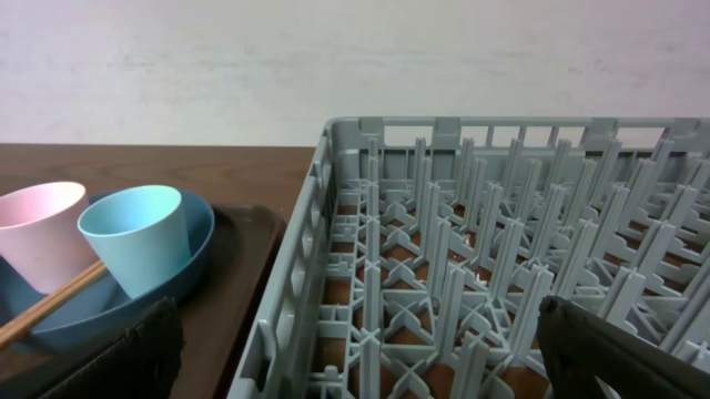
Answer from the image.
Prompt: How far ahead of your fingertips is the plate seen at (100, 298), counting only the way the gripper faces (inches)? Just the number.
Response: 7

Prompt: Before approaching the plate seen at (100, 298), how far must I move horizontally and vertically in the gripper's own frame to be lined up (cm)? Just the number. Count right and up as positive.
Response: [-23, -14]

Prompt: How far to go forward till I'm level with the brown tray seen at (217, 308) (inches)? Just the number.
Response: 7

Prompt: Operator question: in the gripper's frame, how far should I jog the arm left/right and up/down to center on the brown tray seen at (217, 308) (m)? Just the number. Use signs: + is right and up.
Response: [-0.12, -0.15]

